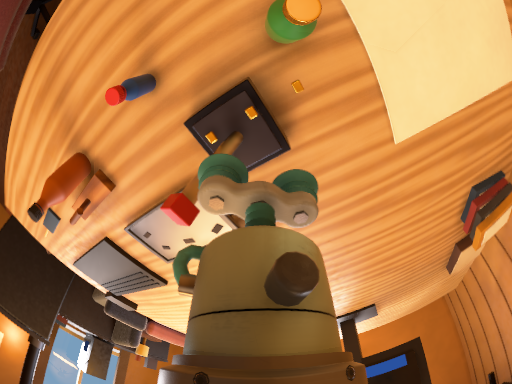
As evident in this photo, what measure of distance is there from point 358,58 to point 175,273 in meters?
0.35

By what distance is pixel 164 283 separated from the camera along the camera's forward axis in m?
0.62

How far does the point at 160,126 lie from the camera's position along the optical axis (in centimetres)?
31.7

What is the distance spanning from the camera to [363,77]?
263mm

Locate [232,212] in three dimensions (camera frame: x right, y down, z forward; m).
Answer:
(-0.013, 0.012, 0.115)

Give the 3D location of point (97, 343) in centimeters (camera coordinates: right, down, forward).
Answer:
(-225.4, 215.4, 174.9)

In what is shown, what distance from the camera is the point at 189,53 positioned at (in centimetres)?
24.7

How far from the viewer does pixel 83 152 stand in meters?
0.34

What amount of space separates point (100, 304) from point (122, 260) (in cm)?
280.6

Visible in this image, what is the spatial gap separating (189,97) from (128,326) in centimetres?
297.9

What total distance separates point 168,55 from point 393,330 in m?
3.62

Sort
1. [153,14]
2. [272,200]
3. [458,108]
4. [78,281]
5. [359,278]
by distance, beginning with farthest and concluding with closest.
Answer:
[78,281], [359,278], [458,108], [153,14], [272,200]

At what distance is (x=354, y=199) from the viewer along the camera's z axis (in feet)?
1.35

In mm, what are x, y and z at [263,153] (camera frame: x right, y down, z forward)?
(11, -56, 296)

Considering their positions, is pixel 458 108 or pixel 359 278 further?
pixel 359 278

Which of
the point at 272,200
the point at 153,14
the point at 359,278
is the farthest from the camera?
the point at 359,278

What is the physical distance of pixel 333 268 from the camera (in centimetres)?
58.0

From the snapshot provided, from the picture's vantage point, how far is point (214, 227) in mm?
441

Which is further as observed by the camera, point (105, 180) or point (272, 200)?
point (105, 180)

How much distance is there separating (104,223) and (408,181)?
0.79 metres

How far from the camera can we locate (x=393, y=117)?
0.29 metres

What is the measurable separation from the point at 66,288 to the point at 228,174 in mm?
3079

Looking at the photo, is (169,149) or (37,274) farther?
(37,274)
